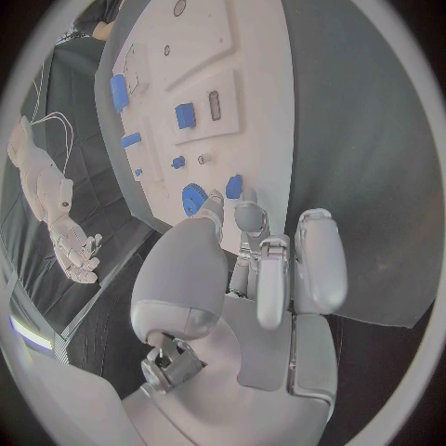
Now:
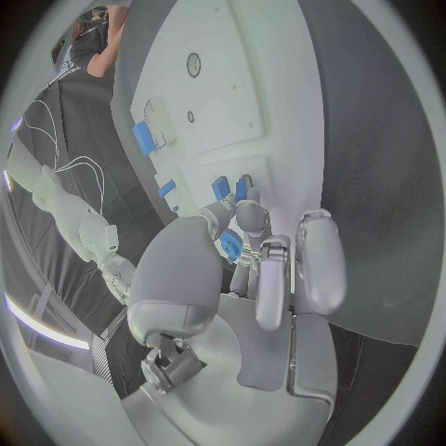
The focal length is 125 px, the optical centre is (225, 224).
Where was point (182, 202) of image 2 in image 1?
[147, 163]
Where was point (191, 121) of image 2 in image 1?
[167, 54]
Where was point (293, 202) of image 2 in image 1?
[262, 120]
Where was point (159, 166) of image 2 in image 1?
[128, 126]
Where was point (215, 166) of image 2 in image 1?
[182, 99]
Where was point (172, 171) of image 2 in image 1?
[140, 122]
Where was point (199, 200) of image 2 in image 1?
[162, 152]
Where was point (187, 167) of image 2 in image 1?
[155, 114]
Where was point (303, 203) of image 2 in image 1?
[274, 118]
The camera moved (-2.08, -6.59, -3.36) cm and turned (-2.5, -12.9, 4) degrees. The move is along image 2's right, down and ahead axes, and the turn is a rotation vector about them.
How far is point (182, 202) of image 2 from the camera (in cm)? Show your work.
Match in image 1: (147, 163)
Lens distortion: too large to triangulate
Depth ≈ 28.0 cm
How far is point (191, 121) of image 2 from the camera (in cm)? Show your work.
Match in image 1: (167, 54)
Lens distortion: too large to triangulate
Depth ≈ 13.6 cm
